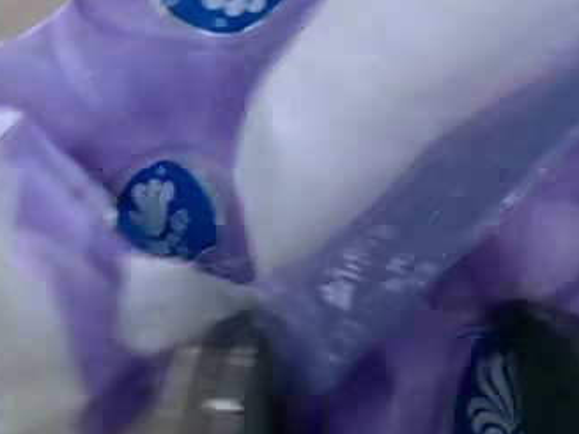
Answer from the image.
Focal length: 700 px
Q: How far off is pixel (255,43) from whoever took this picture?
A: 11 centimetres
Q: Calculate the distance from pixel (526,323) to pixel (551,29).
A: 4 centimetres
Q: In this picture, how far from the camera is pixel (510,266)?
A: 9 centimetres
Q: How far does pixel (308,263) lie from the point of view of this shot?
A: 9 centimetres
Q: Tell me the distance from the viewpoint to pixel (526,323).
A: 9 centimetres
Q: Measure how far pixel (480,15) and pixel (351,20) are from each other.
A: 2 centimetres
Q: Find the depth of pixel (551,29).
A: 9 centimetres
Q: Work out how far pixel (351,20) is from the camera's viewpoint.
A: 10 centimetres
